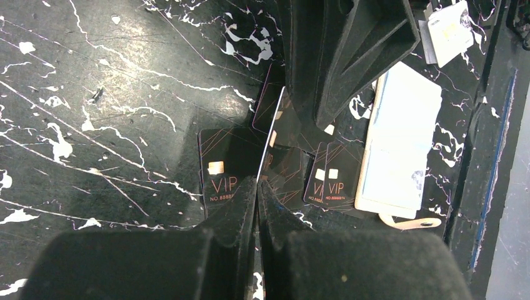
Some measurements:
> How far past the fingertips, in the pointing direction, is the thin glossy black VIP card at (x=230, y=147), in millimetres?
Looks like 48 mm.
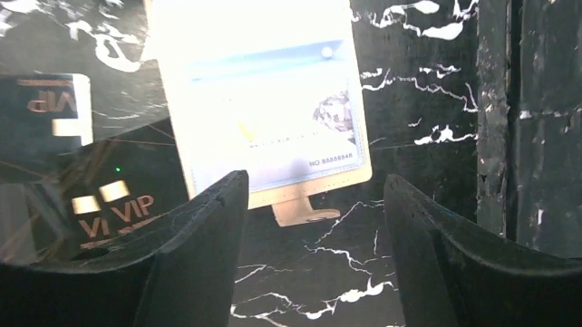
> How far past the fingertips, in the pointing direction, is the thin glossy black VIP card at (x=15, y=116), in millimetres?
Looks like 45 mm.
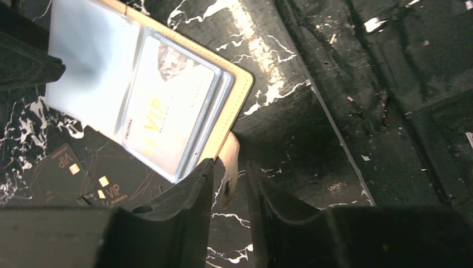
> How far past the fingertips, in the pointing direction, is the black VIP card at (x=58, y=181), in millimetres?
Looks like 48 mm.
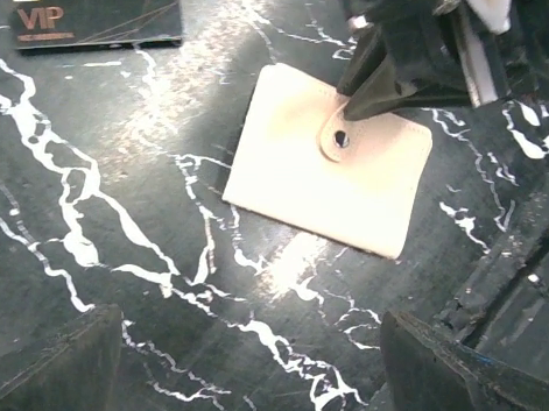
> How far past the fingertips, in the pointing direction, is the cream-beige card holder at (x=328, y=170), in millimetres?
Looks like 132 mm.
